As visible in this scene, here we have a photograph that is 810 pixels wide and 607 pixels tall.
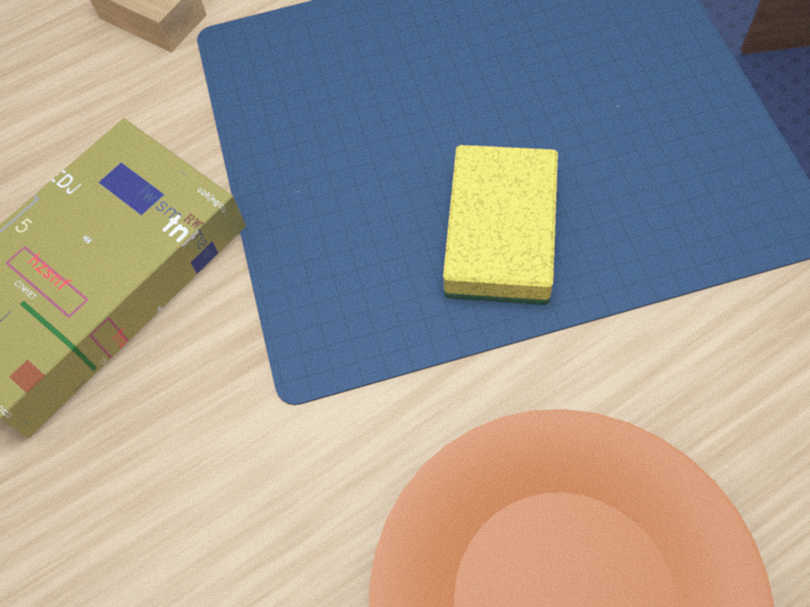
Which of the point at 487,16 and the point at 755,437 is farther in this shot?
the point at 487,16

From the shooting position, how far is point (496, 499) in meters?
0.454

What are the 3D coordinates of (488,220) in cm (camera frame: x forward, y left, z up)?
(50.7, -4.9, 4.9)

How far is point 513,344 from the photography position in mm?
501

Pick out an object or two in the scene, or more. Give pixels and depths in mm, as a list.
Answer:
- sponge (501, 225): 505 mm

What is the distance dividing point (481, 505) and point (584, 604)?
0.231 ft

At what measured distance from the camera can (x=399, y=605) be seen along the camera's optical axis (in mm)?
426

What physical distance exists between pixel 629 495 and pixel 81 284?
1.074ft

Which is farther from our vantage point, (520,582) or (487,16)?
(487,16)

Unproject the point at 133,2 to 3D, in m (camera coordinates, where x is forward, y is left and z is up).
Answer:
(0.606, 0.192, 0.213)

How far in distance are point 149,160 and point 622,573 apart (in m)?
0.364

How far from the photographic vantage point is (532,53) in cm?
59.7

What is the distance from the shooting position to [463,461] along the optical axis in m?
0.456

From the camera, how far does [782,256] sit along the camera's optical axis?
1.685 ft

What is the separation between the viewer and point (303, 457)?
47.8 centimetres

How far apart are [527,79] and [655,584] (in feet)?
1.104

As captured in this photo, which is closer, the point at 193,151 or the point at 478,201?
the point at 478,201

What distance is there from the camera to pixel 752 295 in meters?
0.506
